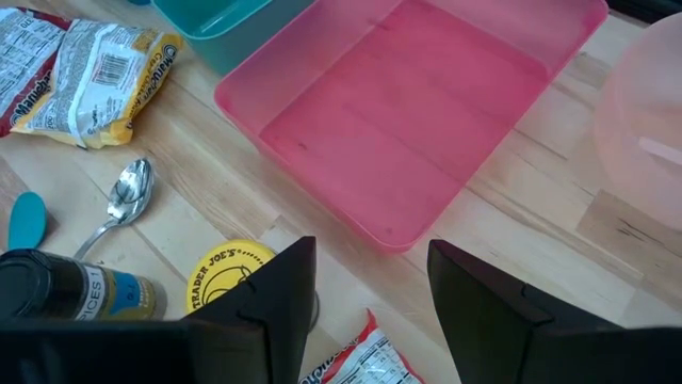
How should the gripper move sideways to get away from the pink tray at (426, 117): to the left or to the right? Left.
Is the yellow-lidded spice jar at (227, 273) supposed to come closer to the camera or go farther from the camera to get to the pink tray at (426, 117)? Farther.
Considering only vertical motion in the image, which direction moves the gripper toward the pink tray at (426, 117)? Up.
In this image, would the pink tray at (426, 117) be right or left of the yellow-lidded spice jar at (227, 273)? Right.
